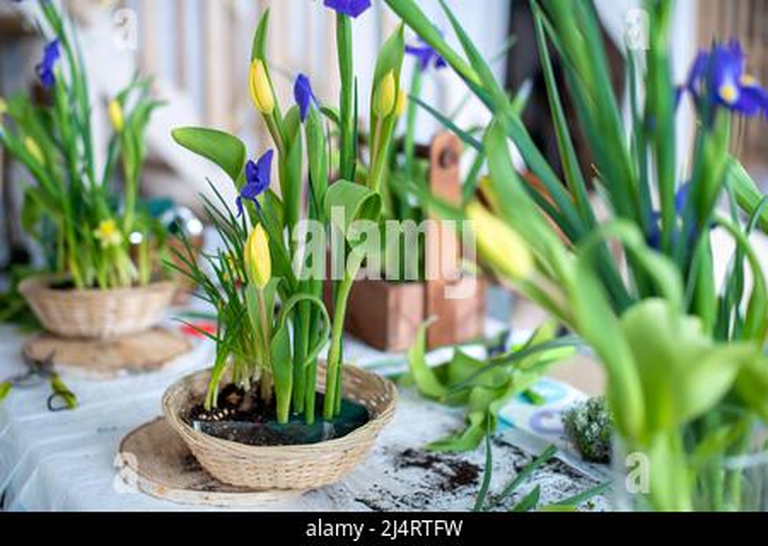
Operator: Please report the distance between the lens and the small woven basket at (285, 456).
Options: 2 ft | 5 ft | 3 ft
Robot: 5 ft
